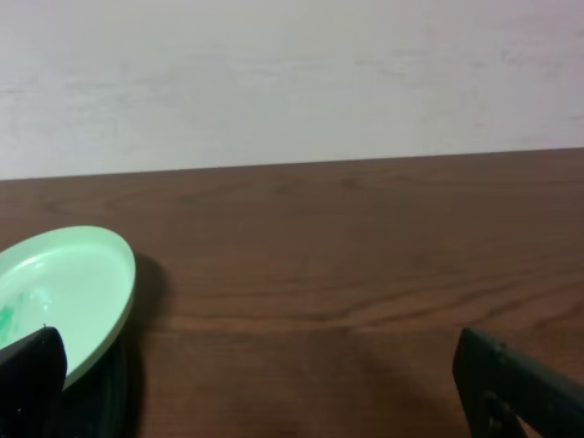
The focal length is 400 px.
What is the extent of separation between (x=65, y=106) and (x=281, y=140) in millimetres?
330

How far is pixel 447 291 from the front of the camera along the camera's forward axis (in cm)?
36.3

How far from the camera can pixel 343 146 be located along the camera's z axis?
0.610 m

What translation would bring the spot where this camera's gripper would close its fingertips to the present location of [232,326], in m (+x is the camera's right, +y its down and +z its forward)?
(-0.040, 0.056, 0.234)

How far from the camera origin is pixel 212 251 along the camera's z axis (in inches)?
16.70

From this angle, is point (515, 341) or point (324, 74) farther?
point (324, 74)

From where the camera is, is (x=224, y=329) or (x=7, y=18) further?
(x=7, y=18)

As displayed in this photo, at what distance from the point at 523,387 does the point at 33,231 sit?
538mm

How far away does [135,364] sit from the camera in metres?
0.295

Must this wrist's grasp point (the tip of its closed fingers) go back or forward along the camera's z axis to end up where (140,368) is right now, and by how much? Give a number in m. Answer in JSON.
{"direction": "forward", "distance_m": 0.197}

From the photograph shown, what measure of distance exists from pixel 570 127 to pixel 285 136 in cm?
41.4

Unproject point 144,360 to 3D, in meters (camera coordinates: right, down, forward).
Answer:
(-0.116, 0.111, 0.298)

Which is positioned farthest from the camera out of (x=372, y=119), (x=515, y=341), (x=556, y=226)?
(x=372, y=119)

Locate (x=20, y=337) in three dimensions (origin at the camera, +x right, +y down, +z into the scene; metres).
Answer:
(-0.219, 0.096, 0.296)

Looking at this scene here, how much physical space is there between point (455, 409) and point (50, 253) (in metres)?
0.362

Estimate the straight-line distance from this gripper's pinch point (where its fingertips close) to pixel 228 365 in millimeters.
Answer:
217

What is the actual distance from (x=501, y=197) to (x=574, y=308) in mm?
195

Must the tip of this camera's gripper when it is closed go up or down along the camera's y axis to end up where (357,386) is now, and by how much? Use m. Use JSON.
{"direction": "down", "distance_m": 0.082}

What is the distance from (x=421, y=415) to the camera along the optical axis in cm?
26.1

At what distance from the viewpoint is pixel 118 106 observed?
0.562m

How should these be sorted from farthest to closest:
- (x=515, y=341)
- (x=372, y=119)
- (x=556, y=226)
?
(x=372, y=119)
(x=556, y=226)
(x=515, y=341)

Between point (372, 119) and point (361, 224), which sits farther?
point (372, 119)

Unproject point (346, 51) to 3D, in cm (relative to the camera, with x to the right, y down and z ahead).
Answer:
(7.2, -22.7, 54.2)

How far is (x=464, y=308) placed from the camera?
13.56 inches

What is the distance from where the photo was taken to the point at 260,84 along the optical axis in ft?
1.828

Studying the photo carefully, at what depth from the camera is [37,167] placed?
604mm

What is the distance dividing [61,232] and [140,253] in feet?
0.283
